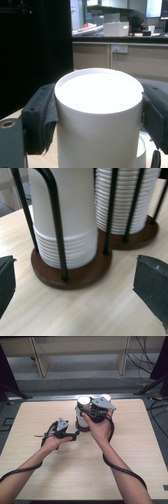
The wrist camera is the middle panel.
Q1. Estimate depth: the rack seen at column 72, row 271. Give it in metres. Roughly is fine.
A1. 0.17 m

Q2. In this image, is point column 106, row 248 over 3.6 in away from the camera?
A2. yes

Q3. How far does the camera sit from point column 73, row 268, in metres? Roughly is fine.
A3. 0.18 m

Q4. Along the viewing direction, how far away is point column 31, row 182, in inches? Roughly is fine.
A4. 5 in

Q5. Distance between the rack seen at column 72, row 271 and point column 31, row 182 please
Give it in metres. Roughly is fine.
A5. 0.10 m

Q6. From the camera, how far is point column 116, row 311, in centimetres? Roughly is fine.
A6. 15 cm

